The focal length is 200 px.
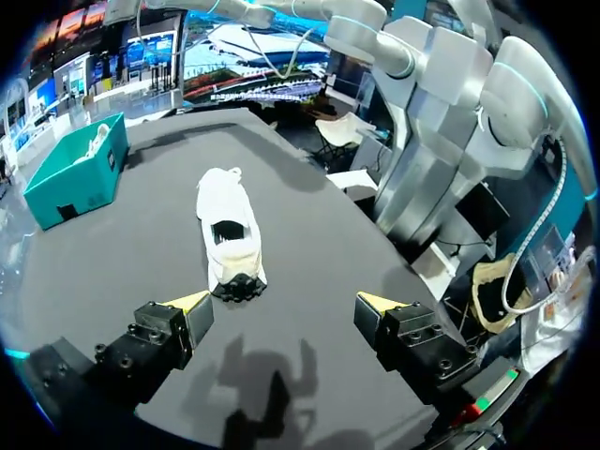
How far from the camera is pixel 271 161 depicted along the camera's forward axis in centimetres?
58.3

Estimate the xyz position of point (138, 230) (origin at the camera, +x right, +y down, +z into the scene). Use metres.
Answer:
(-0.321, 0.011, 0.318)

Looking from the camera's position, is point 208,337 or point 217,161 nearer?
point 208,337

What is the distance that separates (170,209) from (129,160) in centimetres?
33.2

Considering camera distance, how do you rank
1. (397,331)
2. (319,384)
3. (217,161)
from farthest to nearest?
(217,161)
(319,384)
(397,331)

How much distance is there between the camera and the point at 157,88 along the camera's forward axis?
3373 millimetres

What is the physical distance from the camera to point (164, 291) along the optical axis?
0.260 metres

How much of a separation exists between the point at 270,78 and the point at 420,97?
7.412 feet

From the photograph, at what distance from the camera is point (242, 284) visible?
0.240 metres

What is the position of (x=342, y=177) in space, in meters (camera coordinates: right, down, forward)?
(0.268, -0.258, 1.049)

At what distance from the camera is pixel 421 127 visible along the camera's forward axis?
1.469 ft

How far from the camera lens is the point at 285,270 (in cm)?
34.3

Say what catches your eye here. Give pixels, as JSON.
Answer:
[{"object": "shoe", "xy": [230, 235]}]

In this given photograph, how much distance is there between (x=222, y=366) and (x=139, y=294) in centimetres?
17.8

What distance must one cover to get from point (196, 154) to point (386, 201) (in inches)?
28.57

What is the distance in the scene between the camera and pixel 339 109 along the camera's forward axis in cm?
380.6

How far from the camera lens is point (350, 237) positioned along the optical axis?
43.3cm

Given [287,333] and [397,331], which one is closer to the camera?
[397,331]
